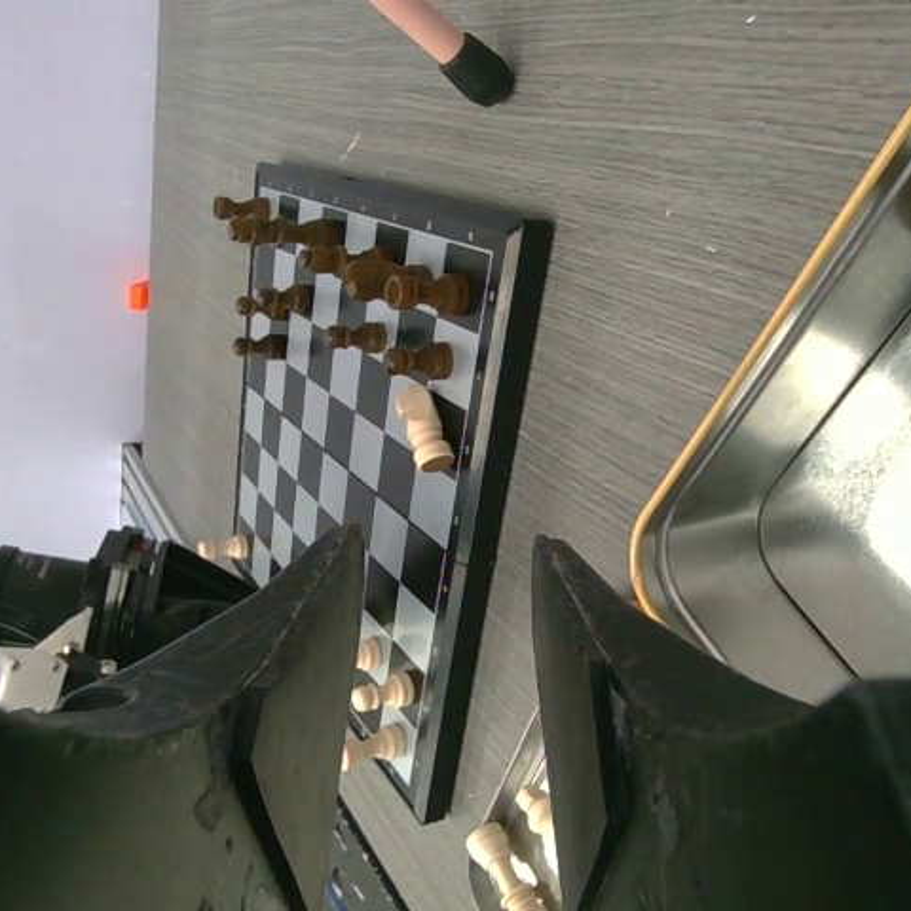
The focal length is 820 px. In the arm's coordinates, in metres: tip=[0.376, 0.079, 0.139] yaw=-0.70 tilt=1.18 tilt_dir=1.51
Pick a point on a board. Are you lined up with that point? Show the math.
Board: pixel (327, 475)
Where the gripper would land if it went straight down: (827, 510)
Gap right in the picture ~ -0.289 m
Gap up in the picture ~ -0.007 m, ignoring height (the point only appears above the landing spot because of the viewpoint)
Picture right, in the arm's axes = (cos(yaw), sin(yaw)) = (cos(-0.70), sin(-0.70)) = (0.765, -0.644)
Picture up, in the arm's axes = (-sin(yaw), cos(yaw)) = (0.644, 0.765)
Move = gap right * picture right + gap up * picture up = -0.289 * (0.765, -0.644) + (-0.007) * (0.644, 0.765) = (-0.226, 0.181) m
New position = tip + move = (0.376, 0.079) + (-0.226, 0.181) = (0.150, 0.260) m
Length of the move = sqrt((-0.226)**2 + 0.181**2) = 0.290 m
Lined up (within 0.02 m)? 0.290 >= 0.02, so no
